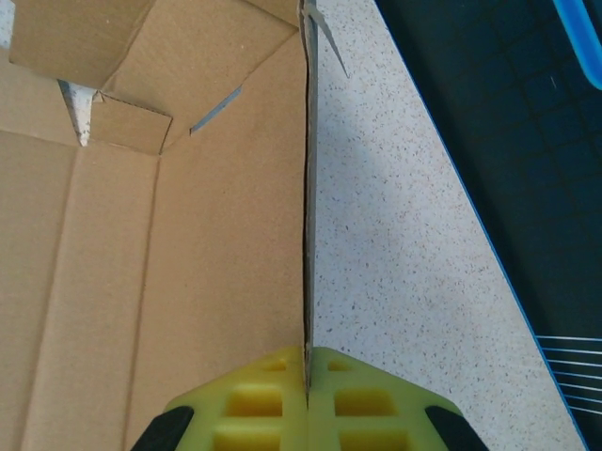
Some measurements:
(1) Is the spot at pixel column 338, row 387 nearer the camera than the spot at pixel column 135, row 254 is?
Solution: yes
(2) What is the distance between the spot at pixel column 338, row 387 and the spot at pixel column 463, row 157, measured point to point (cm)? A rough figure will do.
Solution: 44 centimetres
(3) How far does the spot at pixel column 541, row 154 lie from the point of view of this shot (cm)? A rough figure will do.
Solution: 38 centimetres
